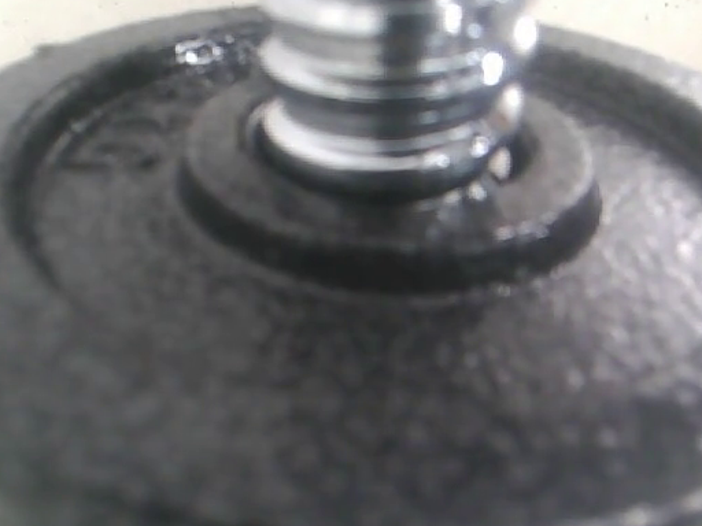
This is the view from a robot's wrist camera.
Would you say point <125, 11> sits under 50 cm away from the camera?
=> Yes
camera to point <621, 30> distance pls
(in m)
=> About 0.260 m
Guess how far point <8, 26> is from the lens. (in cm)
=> About 30.9 cm
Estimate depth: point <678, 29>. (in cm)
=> About 25.5 cm
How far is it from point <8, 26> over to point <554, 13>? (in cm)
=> About 23.9 cm
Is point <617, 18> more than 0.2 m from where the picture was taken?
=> Yes
